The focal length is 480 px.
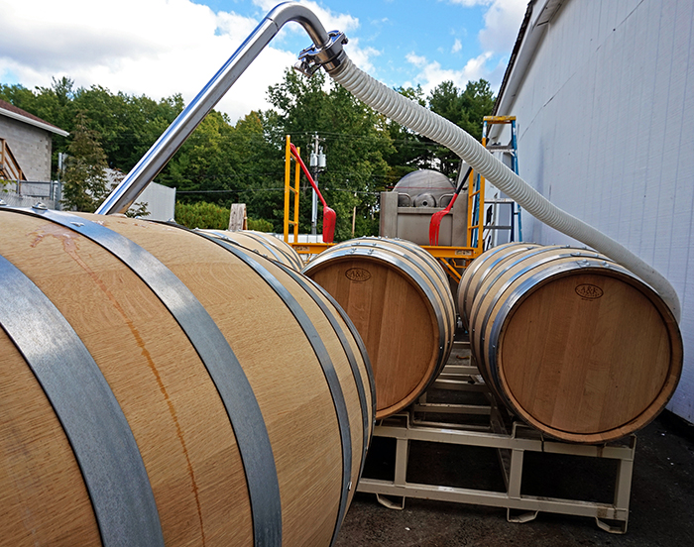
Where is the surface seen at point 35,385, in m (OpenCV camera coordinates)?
(-0.46, 0.17, 0.71)

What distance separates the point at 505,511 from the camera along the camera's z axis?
120 inches

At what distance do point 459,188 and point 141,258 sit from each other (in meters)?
10.5

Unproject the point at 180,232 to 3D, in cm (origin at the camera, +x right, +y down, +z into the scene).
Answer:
(-48, -12, 139)

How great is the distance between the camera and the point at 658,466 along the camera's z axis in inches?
143

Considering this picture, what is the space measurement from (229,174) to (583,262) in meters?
41.3

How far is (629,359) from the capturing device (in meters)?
2.75

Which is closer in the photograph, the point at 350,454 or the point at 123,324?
the point at 123,324

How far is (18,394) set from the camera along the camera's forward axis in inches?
27.1

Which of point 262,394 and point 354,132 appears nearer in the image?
point 262,394

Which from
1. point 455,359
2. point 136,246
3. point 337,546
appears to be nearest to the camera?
point 136,246

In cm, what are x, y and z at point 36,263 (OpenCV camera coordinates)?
(-57, -2, 88)

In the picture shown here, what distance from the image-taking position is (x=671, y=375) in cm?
267

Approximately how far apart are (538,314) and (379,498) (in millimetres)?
1571

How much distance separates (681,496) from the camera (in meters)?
3.23

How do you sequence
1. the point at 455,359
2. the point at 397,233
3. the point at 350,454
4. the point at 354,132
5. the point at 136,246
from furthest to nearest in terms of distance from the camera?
the point at 354,132 > the point at 397,233 > the point at 455,359 > the point at 350,454 > the point at 136,246

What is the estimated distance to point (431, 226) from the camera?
8523 millimetres

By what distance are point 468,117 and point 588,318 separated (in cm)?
3639

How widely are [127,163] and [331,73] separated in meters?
43.9

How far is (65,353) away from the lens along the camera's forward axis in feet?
2.47

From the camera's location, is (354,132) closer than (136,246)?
No

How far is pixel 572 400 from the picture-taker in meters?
2.80

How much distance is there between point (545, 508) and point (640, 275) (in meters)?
1.65
